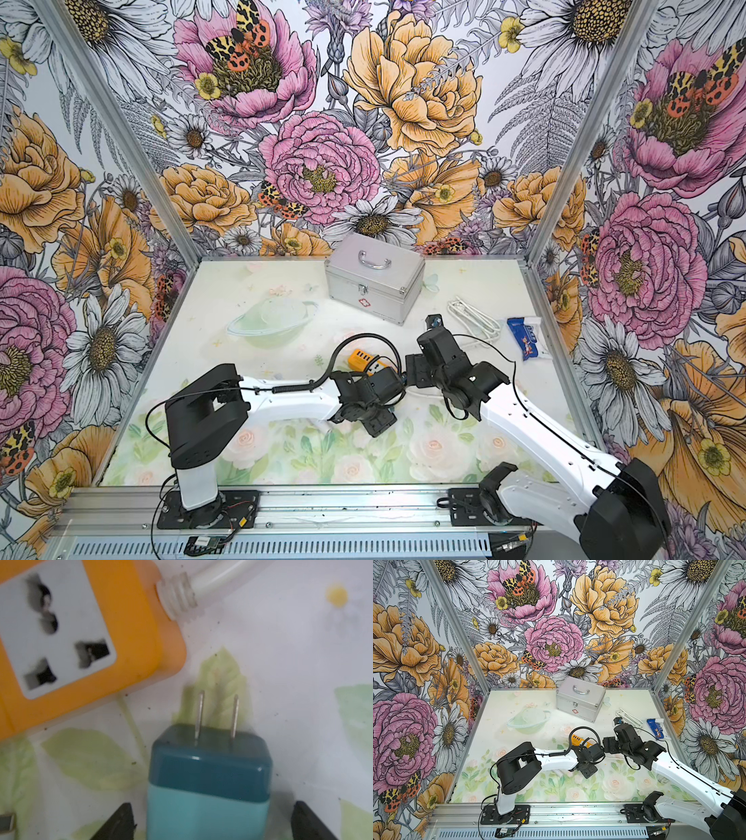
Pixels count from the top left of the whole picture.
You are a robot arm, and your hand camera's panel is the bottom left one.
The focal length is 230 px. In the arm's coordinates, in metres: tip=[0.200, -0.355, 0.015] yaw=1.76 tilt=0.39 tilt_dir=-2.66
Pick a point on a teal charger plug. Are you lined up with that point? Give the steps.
Teal charger plug: pixel (208, 808)
Where the gripper would land: (216, 816)
Offset right in the image ~ -0.001 m
Offset up in the image ~ 0.013 m
Image right, in the arm's axes = (cos(yaw), sin(yaw)) = (cos(1.76), sin(1.76)) = (-0.188, 0.982)
Image up, in the arm's axes = (-sin(yaw), cos(yaw)) = (-0.982, -0.188)
Move = offset right * image right + offset up * image up = -0.001 * (-0.188, 0.982) + 0.013 * (-0.982, -0.188) = (-0.013, -0.003) m
Target = tip + move = (0.200, -0.355) + (-0.013, -0.003) = (0.187, -0.358) m
Distance to move = sqrt((-0.013)**2 + (-0.003)**2) = 0.013 m
Lined up (within 0.02 m)? 0.013 < 0.02, so yes
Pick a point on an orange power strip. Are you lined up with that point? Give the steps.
Orange power strip: pixel (37, 639)
Where the gripper would land: (216, 816)
Offset right in the image ~ -0.052 m
Offset up in the image ~ 0.066 m
Image right, in the arm's axes = (cos(yaw), sin(yaw)) = (cos(1.76), sin(1.76)) = (-0.188, 0.982)
Image up, in the arm's axes = (-sin(yaw), cos(yaw)) = (-0.982, -0.188)
Move = offset right * image right + offset up * image up = -0.052 * (-0.188, 0.982) + 0.066 * (-0.982, -0.188) = (-0.055, -0.063) m
Target = tip + move = (0.200, -0.355) + (-0.055, -0.063) = (0.145, -0.418) m
Distance to move = sqrt((-0.055)**2 + (-0.063)**2) = 0.084 m
Lined up (within 0.02 m)? 0.084 >= 0.02, so no
